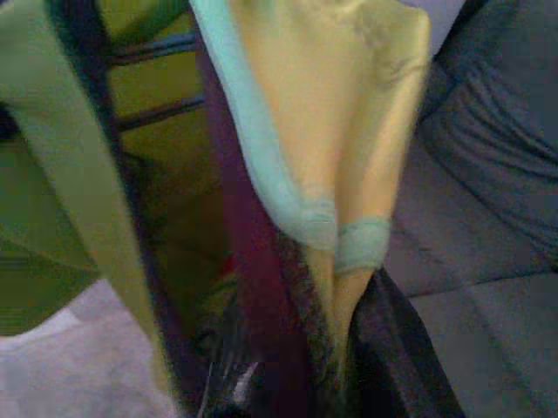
(1) Need depth of point (329,278) from the camera. [mm] Number only.
Solution: 62
(2) What is the depth value of point (214,43)? [mm] Number only.
Solution: 73
(3) If you stretched a string from point (279,271) straight to point (475,332), how long would it be? [mm] Number only.
Solution: 567
